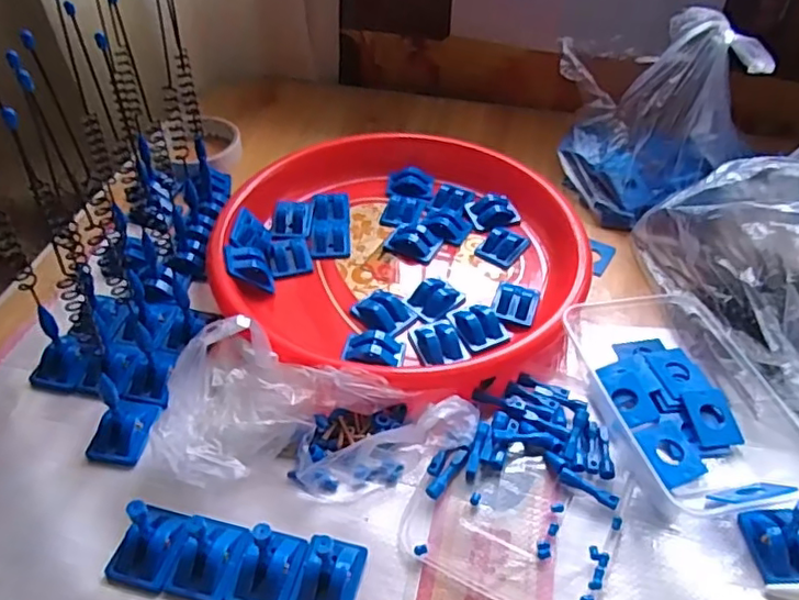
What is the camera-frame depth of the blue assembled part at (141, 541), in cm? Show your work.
Edge pixels: (159, 508), (132, 588)
Actual size across the line of sight ≈ 4.6 cm
Size in pixels = sqrt((159 - 132)^2 + (588 - 508)^2) = 84 px
Focal length ≈ 660 px
Depth = focal length * actual size / size in pixels = 660 * 4.6 / 84 = 36.1 cm
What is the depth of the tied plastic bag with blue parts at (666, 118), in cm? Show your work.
Edge pixels: (719, 11), (603, 225)
Actual size across the line of sight ≈ 21.5 cm
Size in pixels = sqrt((719 - 603)^2 + (225 - 11)^2) = 243 px
Depth = focal length * actual size / size in pixels = 660 * 21.5 / 243 = 58.4 cm
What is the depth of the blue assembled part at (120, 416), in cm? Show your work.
Edge pixels: (117, 389), (86, 457)
Actual size across the line of sight ≈ 4.7 cm
Size in pixels = sqrt((117 - 86)^2 + (457 - 389)^2) = 75 px
Depth = focal length * actual size / size in pixels = 660 * 4.7 / 75 = 41.4 cm
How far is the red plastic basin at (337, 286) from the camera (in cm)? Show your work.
Edge pixels: (205, 267), (592, 267)
Actual size across the line of sight ≈ 32.0 cm
Size in pixels = 592 - 205 = 387 px
Depth = focal length * actual size / size in pixels = 660 * 32.0 / 387 = 54.6 cm
